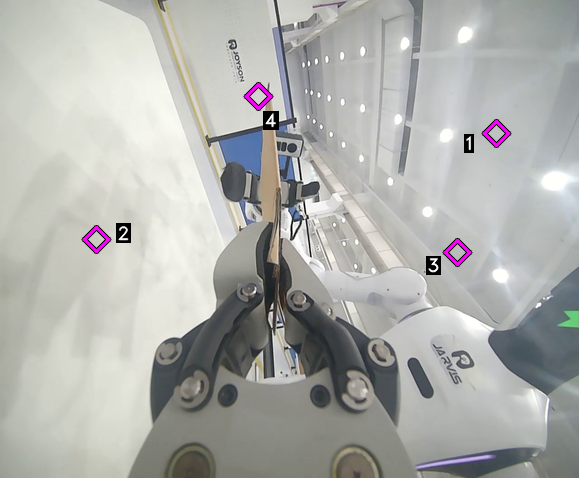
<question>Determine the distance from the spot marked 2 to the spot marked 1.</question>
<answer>About 4.35 m</answer>
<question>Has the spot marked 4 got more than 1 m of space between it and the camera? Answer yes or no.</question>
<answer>Yes</answer>
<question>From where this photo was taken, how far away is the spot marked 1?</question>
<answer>About 2.73 m</answer>
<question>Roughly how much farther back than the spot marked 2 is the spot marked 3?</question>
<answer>About 3.57 m</answer>
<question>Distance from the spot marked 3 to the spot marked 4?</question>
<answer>About 4.18 m</answer>
